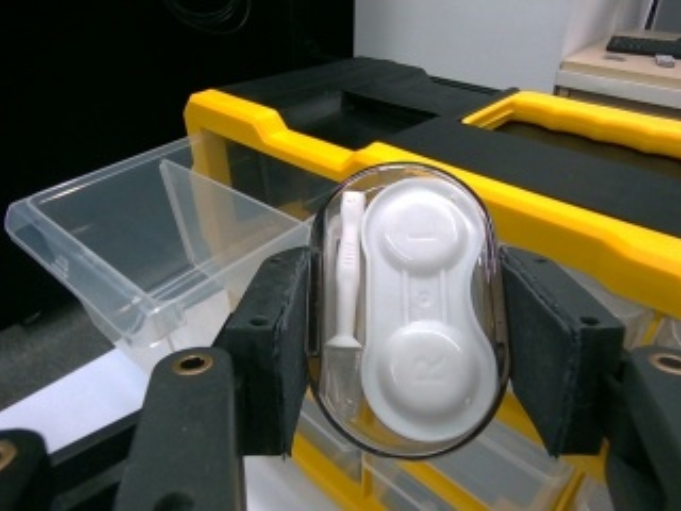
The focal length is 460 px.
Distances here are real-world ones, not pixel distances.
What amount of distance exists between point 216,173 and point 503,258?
22.7 centimetres

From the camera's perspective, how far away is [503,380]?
0.261 feet

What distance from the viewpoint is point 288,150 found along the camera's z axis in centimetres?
22.1

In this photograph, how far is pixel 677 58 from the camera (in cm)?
115.8

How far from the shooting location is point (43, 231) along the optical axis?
199 mm

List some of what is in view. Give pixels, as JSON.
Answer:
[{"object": "clear open drawer", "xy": [139, 245]}]

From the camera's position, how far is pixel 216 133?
10.20 inches

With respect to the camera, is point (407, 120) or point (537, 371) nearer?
point (537, 371)

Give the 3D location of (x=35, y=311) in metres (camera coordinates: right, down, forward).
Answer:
(-0.880, 0.163, 1.378)

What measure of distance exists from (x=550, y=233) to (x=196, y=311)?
0.406 ft

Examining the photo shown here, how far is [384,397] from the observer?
77 millimetres

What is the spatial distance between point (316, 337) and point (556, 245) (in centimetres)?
10.4

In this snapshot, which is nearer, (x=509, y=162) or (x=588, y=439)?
(x=588, y=439)

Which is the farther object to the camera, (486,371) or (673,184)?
(673,184)

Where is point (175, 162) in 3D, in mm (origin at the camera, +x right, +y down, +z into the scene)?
(-92, -52, 263)

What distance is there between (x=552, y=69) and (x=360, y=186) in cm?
127.2

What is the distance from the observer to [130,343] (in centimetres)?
15.1

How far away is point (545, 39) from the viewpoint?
112.7 centimetres
